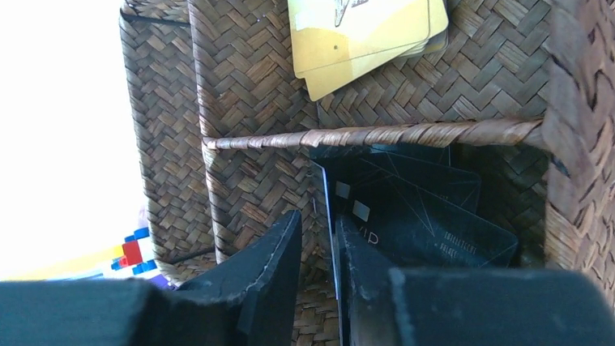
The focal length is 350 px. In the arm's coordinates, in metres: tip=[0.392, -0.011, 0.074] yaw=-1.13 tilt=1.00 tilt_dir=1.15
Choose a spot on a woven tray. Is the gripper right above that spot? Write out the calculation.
Woven tray: pixel (381, 134)
Going straight down, the gripper lands at: (379, 201)
Error right in the picture: about 0.047 m
Error up in the picture: about 0.039 m
Picture right, in the arm's axes = (cos(yaw), sin(yaw)) = (cos(-1.13), sin(-1.13)) = (0.427, -0.904)
Picture up, in the arm's axes = (-sin(yaw), cos(yaw)) = (0.904, 0.427)
Move = error right * picture right + error up * picture up = 0.047 * (0.427, -0.904) + 0.039 * (0.904, 0.427) = (0.055, -0.026) m
Goal = tip + move = (0.392, -0.011) + (0.055, -0.026) = (0.447, -0.037) m
Distance to move = sqrt(0.055^2 + (-0.026)^2) = 0.061 m
Lined up (within 0.02 m)? 0.061 >= 0.02, so no
